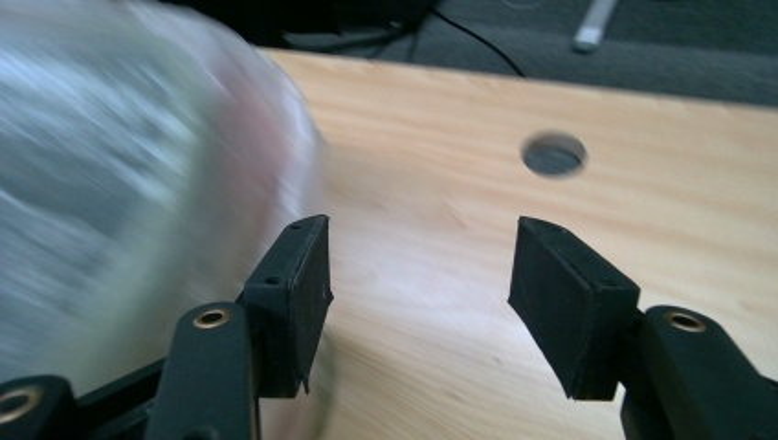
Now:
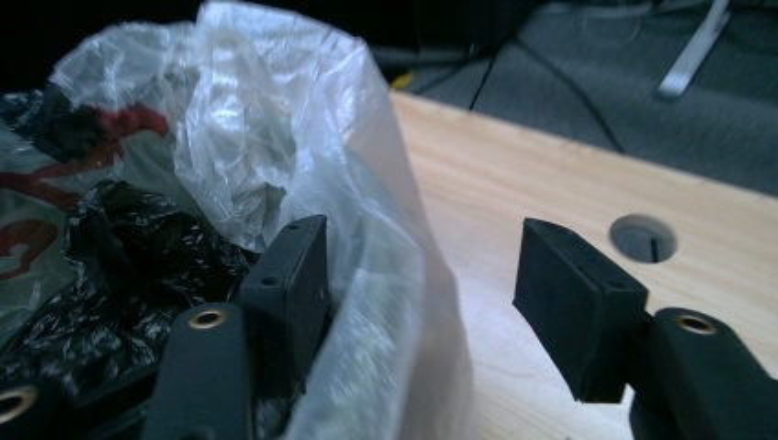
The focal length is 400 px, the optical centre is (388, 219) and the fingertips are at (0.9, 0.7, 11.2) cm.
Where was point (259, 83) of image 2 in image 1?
out of view
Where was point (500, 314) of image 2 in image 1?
[420, 251]
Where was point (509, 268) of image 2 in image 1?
[427, 205]
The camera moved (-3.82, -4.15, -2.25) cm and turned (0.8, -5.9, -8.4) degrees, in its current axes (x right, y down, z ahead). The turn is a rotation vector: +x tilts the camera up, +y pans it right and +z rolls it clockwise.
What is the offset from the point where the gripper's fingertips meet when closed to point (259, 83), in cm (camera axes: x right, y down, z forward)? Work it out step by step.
In image 1: out of view, so can't triangulate
Depth ≈ 17.6 cm
Right of the camera = (x - centre x) × depth / focal length = (259 - 388) × 17.6 / 400 = -5.7 cm
Down from the camera = (y - centre y) × depth / focal length = (83 - 219) × 17.6 / 400 = -6.0 cm
From the fingertips = (right, down, depth) - fingertips = (-5.7, -6.0, 17.6) - (0.9, 0.7, 11.2) = (-6.6, -6.7, 6.4) cm
If I closed now, would that point be between the fingertips? no
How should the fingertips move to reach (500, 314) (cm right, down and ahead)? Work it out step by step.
In image 1: (420, 251)
Lens distortion: small
Without the rotation = (420, 251) rotated by (-0.8, 5.9, 8.4) degrees = (456, 265)
Shift in y = 265 - 314 = -49 px
Pixels from centre = 265 - 219 = 46 px
Depth = (focal length × move down - pixels from centre × move ahead) / shift = (400 × (-4.15) - 46 × (-2.25)) / (-49) = (-1660 - (-103.5)) / (-49) = -1556.5 / (-49) = 31.8 cm
Right of the camera = (x - centre x) × depth / focal length = (500 - 388) × 31.8 / 400 = 8.9 cm
Down from the camera = (y - centre y) × depth / focal length = (314 - 219) × 31.8 / 400 = 7.6 cm
From the fingertips = (right, down, depth) - fingertips = (8.9, 7.6, 31.8) - (0.9, 0.7, 11.2) = (8.0, 6.9, 20.6) cm
If I closed now, would that point be between the fingertips? no
